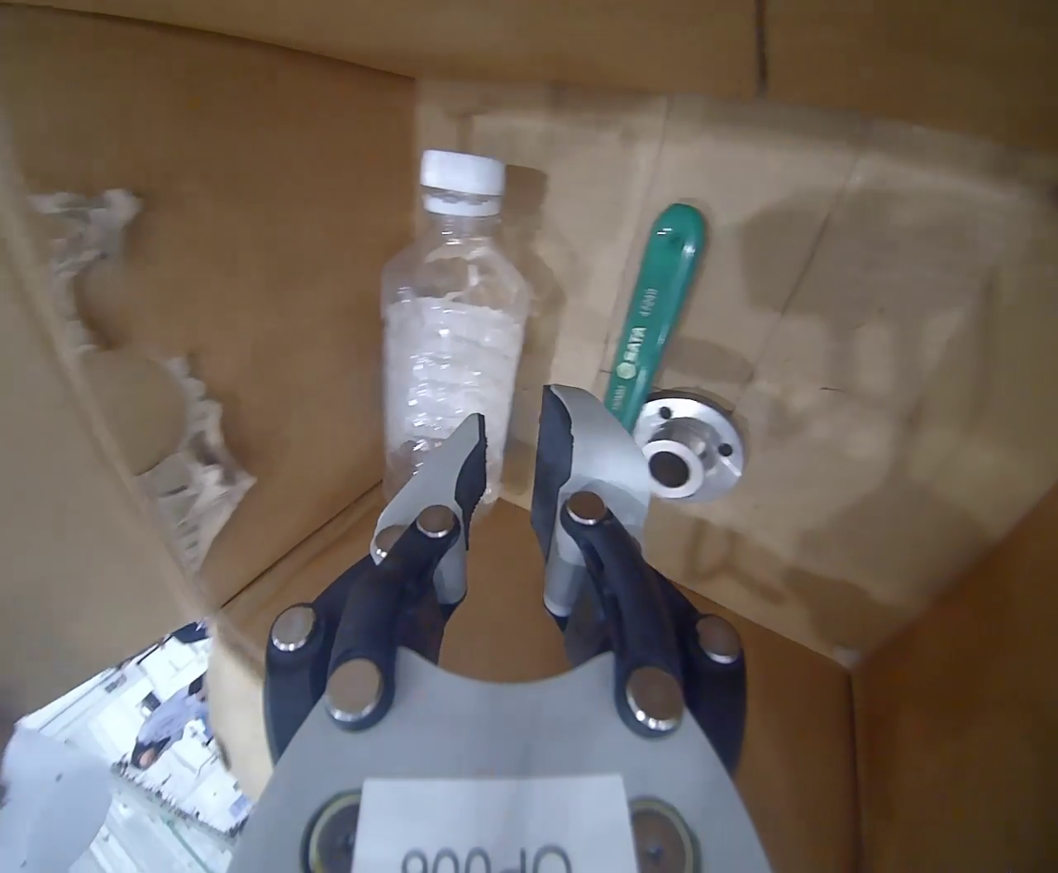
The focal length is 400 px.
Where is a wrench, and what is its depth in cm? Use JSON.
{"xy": [653, 321], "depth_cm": 15.9}
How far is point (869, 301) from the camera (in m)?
0.125
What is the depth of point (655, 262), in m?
0.150
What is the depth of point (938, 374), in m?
0.123
